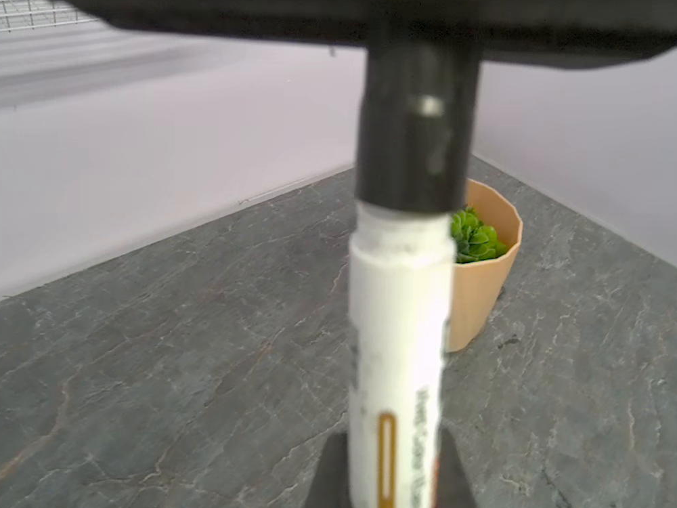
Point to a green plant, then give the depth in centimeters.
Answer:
[476,239], 38.8 centimeters

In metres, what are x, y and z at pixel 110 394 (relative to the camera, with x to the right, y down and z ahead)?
(-0.189, 0.107, 0.418)

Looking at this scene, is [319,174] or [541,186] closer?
[319,174]

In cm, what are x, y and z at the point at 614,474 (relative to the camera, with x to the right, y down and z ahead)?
(22.0, 16.1, 36.4)

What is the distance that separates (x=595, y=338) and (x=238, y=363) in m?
0.36

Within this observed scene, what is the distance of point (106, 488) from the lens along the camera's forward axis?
0.36m

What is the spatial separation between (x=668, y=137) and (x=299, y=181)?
50.5cm

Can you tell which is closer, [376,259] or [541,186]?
[376,259]

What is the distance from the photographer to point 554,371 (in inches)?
17.08

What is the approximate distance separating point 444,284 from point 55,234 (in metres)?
0.56

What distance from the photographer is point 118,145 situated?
51.7 cm

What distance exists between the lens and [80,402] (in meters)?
0.41

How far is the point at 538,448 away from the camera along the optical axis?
1.248ft

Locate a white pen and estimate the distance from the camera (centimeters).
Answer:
(396, 350), 5.9 centimeters

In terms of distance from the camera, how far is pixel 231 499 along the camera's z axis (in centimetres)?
35.7

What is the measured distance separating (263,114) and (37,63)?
24.4cm

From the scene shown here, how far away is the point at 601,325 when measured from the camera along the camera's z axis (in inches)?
18.69

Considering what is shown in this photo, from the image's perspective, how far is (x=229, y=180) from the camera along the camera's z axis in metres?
0.61

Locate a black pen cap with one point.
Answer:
(416, 124)
